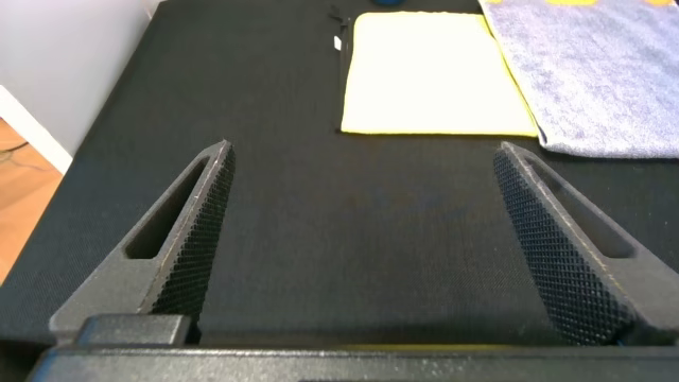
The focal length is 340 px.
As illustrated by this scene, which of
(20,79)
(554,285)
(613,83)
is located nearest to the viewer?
(554,285)

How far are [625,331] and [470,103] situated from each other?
0.41 meters

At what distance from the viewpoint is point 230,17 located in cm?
57.7

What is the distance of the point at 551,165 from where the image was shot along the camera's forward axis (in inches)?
15.16

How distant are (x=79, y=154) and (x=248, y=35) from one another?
11.78 inches

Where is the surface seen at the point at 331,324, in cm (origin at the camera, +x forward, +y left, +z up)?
(27.6, 0.1, -10.9)

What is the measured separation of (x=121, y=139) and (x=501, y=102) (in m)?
0.47

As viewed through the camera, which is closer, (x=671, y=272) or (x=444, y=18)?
(x=671, y=272)

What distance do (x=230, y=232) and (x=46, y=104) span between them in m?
0.26

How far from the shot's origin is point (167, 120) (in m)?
0.43

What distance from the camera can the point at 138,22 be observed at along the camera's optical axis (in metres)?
0.54

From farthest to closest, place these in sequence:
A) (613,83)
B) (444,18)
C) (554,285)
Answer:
(444,18) → (613,83) → (554,285)

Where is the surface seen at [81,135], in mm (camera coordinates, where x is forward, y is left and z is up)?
(415, 308, 66)

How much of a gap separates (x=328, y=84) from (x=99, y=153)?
294 millimetres

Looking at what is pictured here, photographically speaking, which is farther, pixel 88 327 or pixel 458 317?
pixel 458 317

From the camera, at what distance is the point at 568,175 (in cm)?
37.7

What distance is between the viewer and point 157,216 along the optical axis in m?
0.09

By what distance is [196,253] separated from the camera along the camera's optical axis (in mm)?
90

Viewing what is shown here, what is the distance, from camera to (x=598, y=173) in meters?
0.38

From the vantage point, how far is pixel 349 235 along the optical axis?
1.083 feet

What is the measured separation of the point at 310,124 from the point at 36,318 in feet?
1.05

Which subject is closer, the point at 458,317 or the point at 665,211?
the point at 458,317

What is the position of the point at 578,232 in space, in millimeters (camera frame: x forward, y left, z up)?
(82, -59, -10)
